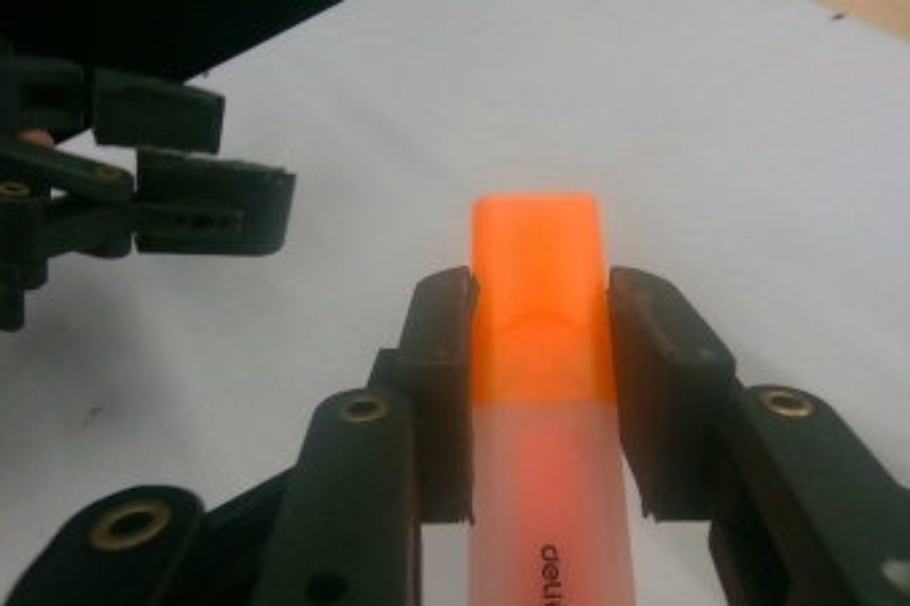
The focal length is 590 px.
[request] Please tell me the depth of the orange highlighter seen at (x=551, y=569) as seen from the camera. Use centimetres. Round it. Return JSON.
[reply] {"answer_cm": 7}
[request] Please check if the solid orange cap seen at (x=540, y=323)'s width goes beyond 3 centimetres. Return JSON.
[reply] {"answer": false}
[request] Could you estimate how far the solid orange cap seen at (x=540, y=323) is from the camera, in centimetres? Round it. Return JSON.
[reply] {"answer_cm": 9}
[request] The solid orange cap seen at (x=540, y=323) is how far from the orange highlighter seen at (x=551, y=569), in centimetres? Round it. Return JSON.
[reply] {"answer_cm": 3}
